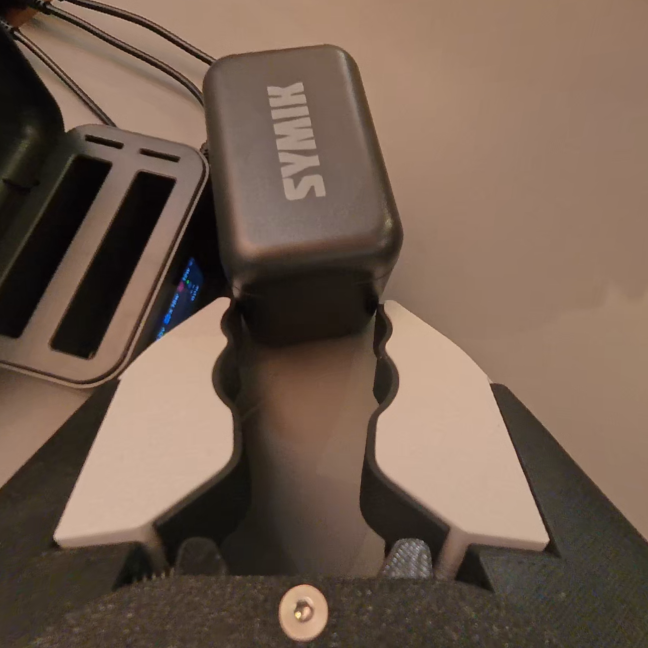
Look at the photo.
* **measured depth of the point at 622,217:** 17.7 cm
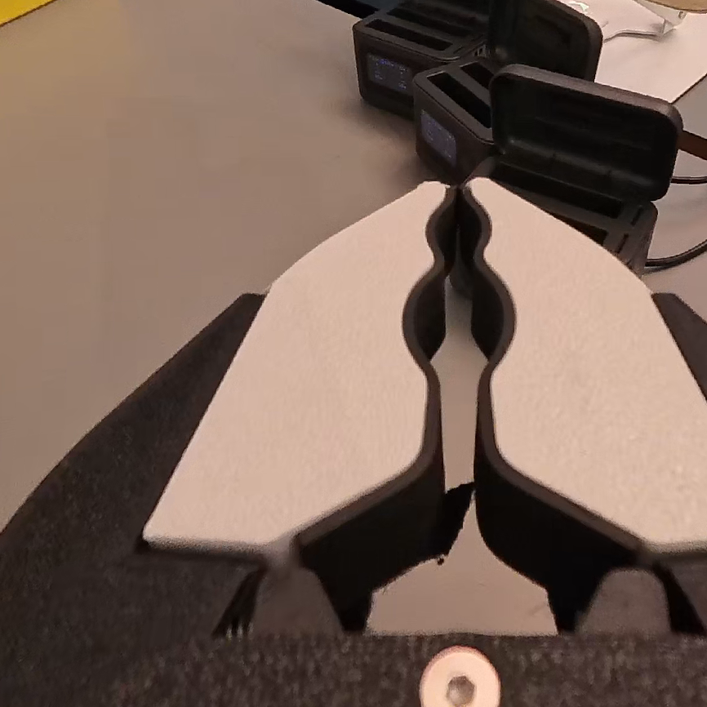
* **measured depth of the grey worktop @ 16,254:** 33.4 cm
